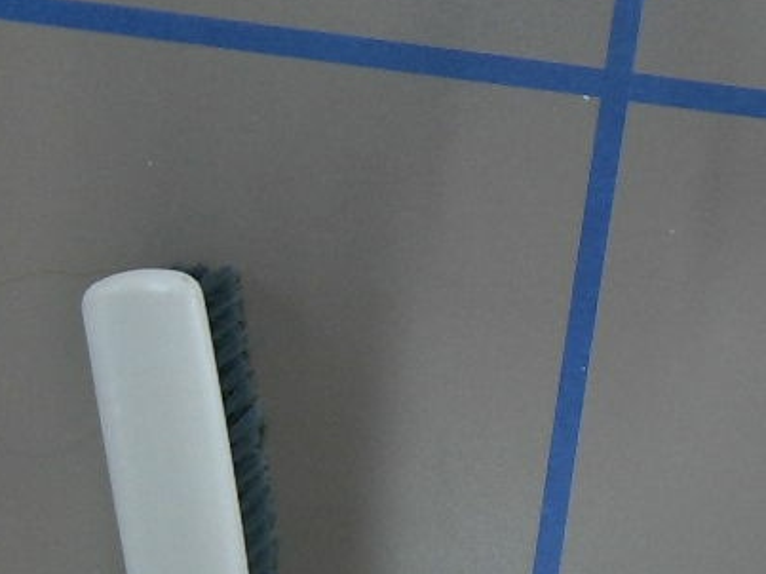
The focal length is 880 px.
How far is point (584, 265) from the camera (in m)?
0.321
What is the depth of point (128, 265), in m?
0.322
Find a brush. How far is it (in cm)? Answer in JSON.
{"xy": [181, 422], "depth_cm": 27.9}
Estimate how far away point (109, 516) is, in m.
0.331
